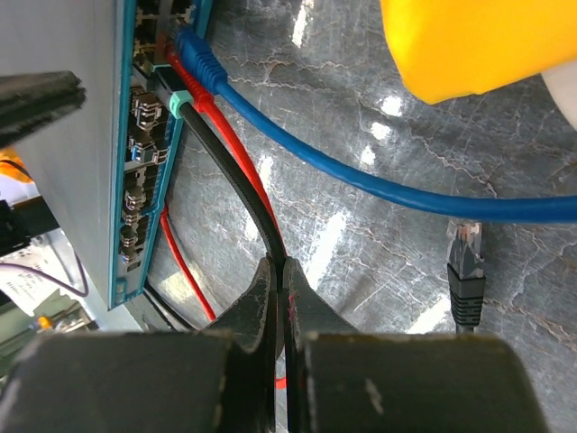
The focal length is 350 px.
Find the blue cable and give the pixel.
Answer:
[361, 179]

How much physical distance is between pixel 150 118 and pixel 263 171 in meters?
0.065

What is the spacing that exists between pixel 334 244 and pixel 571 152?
10.6cm

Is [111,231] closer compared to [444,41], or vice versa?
[444,41]

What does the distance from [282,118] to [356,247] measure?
0.072m

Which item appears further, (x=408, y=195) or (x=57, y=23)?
(x=57, y=23)

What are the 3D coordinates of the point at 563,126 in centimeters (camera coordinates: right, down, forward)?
(7.8, -2.5, 9.8)

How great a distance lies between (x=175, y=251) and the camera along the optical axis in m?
0.314

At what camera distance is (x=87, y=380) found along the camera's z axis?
3.1 cm

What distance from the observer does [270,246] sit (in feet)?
0.452

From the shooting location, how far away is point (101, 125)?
19.8 centimetres

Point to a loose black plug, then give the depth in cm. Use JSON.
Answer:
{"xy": [466, 280], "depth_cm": 12.3}

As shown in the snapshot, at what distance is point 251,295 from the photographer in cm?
10.1

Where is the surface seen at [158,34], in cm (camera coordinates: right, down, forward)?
(-5.7, -8.1, 15.5)

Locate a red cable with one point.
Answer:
(232,140)

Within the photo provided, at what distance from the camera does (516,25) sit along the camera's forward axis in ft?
0.212

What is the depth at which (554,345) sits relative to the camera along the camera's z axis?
125 mm

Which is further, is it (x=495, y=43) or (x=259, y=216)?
(x=259, y=216)

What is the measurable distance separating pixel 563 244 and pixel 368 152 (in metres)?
0.073

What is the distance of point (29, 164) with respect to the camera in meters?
0.435
